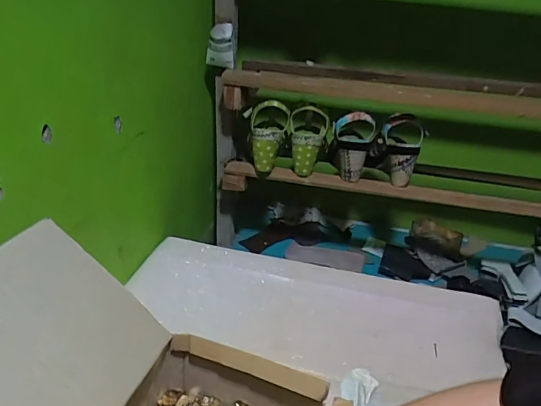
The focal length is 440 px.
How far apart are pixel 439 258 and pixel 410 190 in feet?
0.940

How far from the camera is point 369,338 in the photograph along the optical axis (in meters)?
0.677

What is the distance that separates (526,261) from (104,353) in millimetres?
964

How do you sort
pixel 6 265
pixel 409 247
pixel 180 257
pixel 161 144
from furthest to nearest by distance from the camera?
1. pixel 409 247
2. pixel 161 144
3. pixel 180 257
4. pixel 6 265

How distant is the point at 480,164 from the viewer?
1.017 metres

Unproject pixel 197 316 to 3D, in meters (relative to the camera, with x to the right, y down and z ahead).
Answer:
(-0.114, 0.178, 0.692)

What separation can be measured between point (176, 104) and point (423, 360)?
68.2 cm

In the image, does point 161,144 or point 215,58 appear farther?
point 161,144

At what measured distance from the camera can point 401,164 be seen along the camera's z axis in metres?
0.844

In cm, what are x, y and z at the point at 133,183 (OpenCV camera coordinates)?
(-31.1, -4.4, 100.5)

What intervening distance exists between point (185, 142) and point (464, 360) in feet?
2.255

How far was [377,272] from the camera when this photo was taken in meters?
1.056

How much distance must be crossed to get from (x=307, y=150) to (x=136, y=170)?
404 mm

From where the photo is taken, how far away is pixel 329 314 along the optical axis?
713 mm

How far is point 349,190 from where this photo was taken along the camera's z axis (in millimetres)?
904

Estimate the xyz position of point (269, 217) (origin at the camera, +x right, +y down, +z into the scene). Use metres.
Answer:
(-0.002, 0.041, 1.225)

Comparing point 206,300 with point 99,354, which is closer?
point 99,354

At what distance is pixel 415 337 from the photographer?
67.9cm

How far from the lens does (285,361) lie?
24.95 inches

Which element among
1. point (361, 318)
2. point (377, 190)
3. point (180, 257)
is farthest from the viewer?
point (377, 190)

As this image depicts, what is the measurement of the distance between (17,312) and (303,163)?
59.0 centimetres

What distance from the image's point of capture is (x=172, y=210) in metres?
1.047
